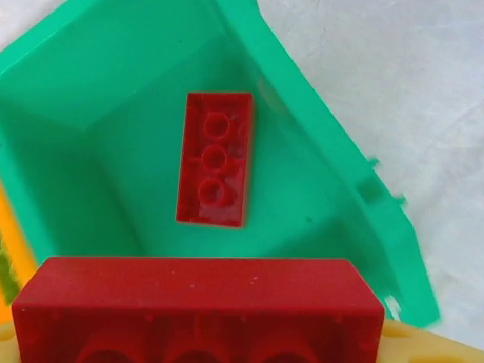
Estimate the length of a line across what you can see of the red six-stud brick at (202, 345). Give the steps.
Real span ~ 5.8 cm
Edge pixels: (18, 345), (378, 345)
Span in pixels = 378 - 18 = 360 px
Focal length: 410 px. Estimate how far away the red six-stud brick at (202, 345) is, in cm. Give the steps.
Distance from the camera = focal length * real span / span in pixels = 410 * 5.8 / 360 = 6.6 cm
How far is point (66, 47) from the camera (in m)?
0.176
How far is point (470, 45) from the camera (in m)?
0.189
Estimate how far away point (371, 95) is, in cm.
20.1
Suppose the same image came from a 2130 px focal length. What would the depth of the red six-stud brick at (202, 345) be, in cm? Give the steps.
Distance from the camera = focal length * real span / span in pixels = 2130 * 5.8 / 360 = 34.3 cm
